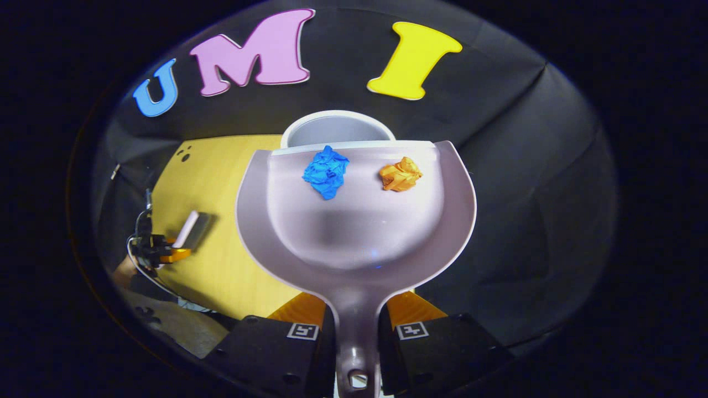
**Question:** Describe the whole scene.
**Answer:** A gripper holds a pale dustpan carrying a crumpled blue piece and a crumpled orange piece, with a round whitish container just beyond it. Underneath is a yellow surface, and another device with orange parts is off to the left. Large colourful letters are fixed to a dark backdrop behind.

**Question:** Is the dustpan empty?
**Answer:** No, it isn't empty.

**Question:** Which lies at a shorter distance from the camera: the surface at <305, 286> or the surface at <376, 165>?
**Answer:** the surface at <305, 286>

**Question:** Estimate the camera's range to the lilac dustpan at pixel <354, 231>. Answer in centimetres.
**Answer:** 15.2 cm

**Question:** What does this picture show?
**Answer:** It shows a wide-angle view of a gripper holding a dustpan with two crumpled pieces in it, in front of a dark backdrop with big letters.

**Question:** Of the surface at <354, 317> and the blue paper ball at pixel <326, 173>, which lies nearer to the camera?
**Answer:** the surface at <354, 317>

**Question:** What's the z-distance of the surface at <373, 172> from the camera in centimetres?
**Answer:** 16.6 cm

